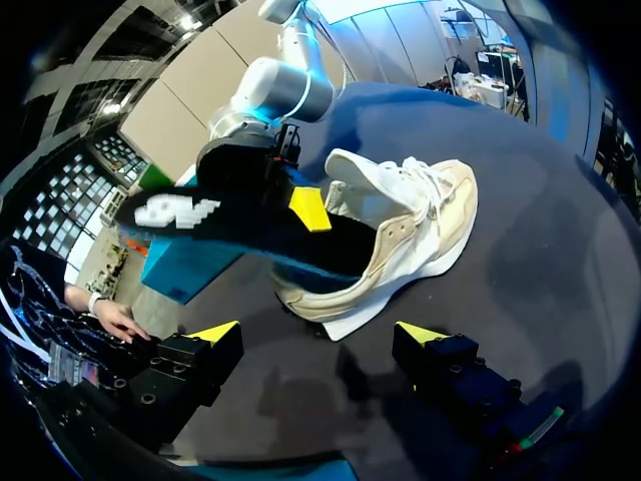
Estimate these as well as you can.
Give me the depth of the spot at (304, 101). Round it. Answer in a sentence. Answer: In camera coordinates, the spot at (304, 101) has a depth of 10 inches.
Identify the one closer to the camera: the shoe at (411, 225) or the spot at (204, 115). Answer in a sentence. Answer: Checking the shoe at (411, 225) against the spot at (204, 115), the one with less depth is the shoe at (411, 225).
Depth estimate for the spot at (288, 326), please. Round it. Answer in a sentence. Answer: The distance from the camera to the spot at (288, 326) is 11 inches.
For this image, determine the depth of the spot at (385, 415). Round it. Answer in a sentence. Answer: The camera is separated from the spot at (385, 415) by 6 inches.
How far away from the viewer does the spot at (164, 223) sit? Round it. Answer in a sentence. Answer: The spot at (164, 223) has a depth from the camera of 5 inches.
